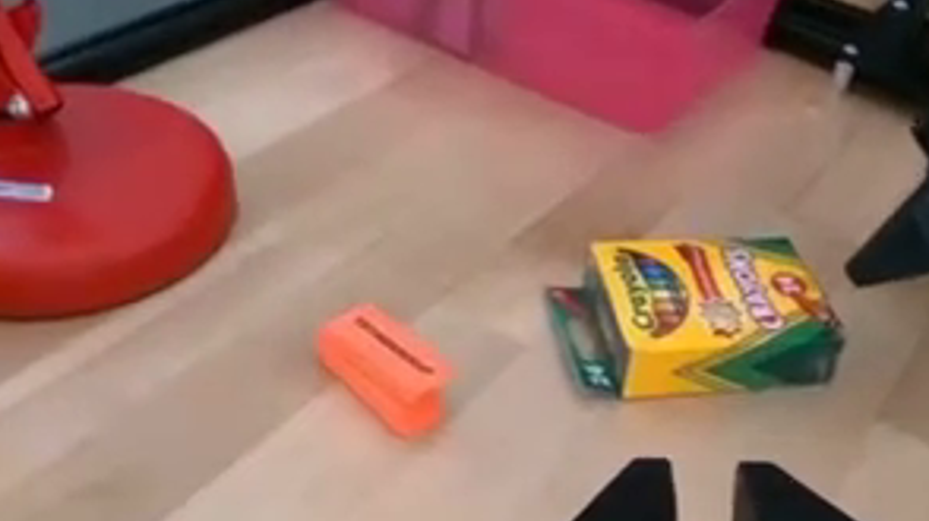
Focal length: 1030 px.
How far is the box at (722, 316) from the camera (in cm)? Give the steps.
Real size ≈ 12.1 cm
Edges: (554, 320), (832, 314)
Size in pixels = √((832 − 554)² + (320 − 314)²) = 278 px
Depth = focal length × real size / size in pixels = 1030 × 12.1 / 278 = 44.8 cm
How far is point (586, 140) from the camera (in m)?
0.579
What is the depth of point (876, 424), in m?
0.438
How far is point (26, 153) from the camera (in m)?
0.443
